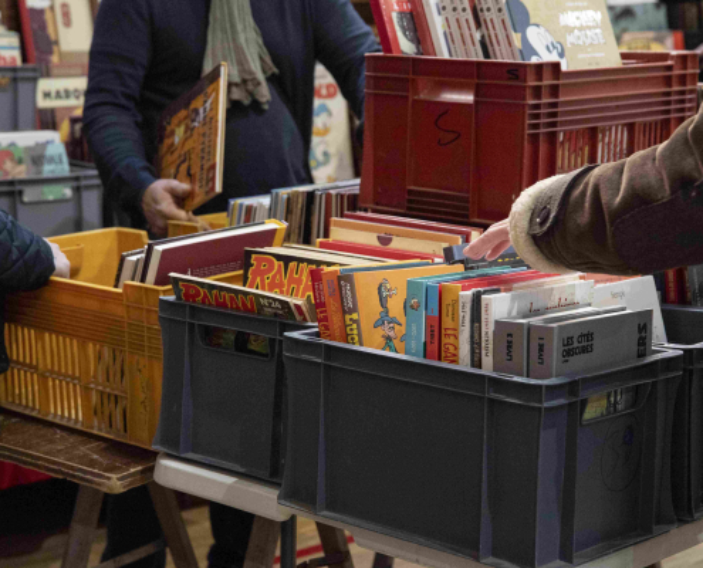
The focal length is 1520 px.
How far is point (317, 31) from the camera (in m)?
3.749
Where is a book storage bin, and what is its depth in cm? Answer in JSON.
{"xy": [507, 125], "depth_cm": 277.3}
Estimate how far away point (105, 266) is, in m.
3.475
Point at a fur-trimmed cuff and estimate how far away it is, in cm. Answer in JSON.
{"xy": [523, 229], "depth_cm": 227.4}
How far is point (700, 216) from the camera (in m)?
2.125
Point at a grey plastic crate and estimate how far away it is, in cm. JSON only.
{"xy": [222, 389], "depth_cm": 263.5}
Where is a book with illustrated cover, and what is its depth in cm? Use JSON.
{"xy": [195, 138], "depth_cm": 331.7}
